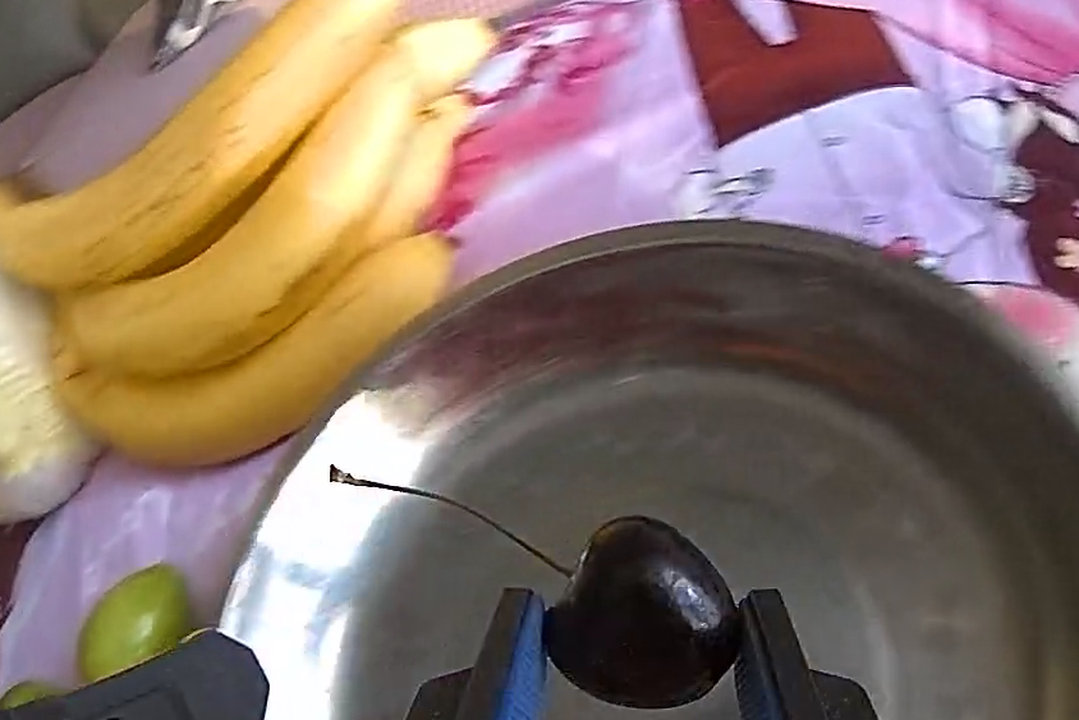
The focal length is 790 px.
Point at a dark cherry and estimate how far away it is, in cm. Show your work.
Location: (646, 626)
Edge pixels: (571, 577), (729, 667)
Apparent size = √((729 - 571)² + (667 - 577)²) = 182 px
Real size ≈ 2.7 cm
Depth = focal length · real size / apparent size = 790 · 2.7 / 182 = 11.7 cm
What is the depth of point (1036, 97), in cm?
22.6
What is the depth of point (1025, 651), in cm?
15.1
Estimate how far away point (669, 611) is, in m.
0.109
